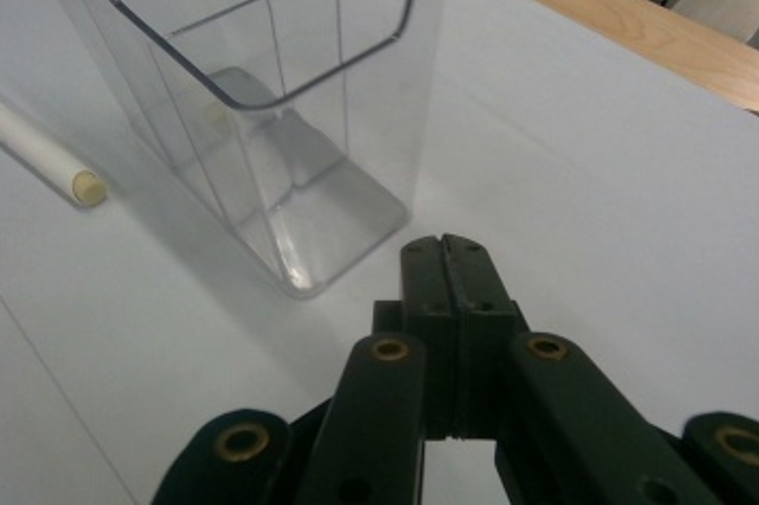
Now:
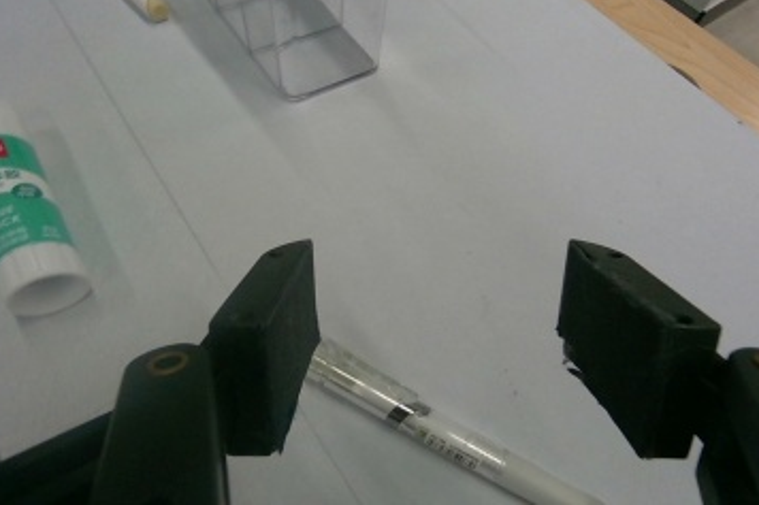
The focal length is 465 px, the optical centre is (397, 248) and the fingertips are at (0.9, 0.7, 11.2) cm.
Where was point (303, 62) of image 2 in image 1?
[311, 229]
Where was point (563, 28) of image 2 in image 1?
[624, 96]
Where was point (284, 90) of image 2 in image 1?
[291, 283]
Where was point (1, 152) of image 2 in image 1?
out of view
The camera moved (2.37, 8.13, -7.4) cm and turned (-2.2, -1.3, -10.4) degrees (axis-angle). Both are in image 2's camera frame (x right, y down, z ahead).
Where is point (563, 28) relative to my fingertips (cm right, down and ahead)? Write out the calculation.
Match in image 1: (624, 96)
Lens distortion: small
Corrected for the turn = (624, 96) rotated by (2.2, 1.3, 10.4) degrees = (666, 120)
Parallax in x = 666 - 563 = 103 px
Pixels from centre = 666 - 397 = 269 px
Depth = (focal length * move right - pixels from centre * move ahead) / parallax = (465 * 2.37 - 269 * (-7.4)) / 103 = (1102.05 - (-1990.6)) / 103 = 3092.65 / 103 = 30.0 cm
Right of the camera = (x - centre x) * depth / focal length = (563 - 397) * 30.0 / 465 = 10.7 cm
Down from the camera = (y - centre y) * depth / focal length = (28 - 248) * 30.0 / 465 = -14.2 cm
From the fingertips = (right, down, depth) - fingertips = (10.7, -14.2, 30.0) - (0.9, 0.7, 11.2) = (9.8, -14.9, 18.8) cm
Would the fingertips close on that exact spot? no
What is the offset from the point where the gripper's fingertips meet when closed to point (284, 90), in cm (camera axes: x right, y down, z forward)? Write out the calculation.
Match in image 1: (291, 283)
Lens distortion: small
Corrected for the turn = (291, 283) rotated by (2.2, 1.3, 10.4) degrees = (299, 246)
Parallax in y = 246 - 90 = 156 px
Pixels from centre = 246 - 248 = -2 px
Depth = (focal length * move down - pixels from centre * move ahead) / parallax = (465 * 8.13 - (-2) * (-7.4)) / 156 = (3780.45 - 14.8) / 156 = 3765.65 / 156 = 24.1 cm
Right of the camera = (x - centre x) * depth / focal length = (284 - 397) * 24.1 / 465 = -5.9 cm
Down from the camera = (y - centre y) * depth / focal length = (90 - 248) * 24.1 / 465 = -8.2 cm
From the fingertips = (right, down, depth) - fingertips = (-5.9, -8.2, 24.1) - (0.9, 0.7, 11.2) = (-6.8, -8.9, 12.9) cm
Would the fingertips close on that exact spot? no
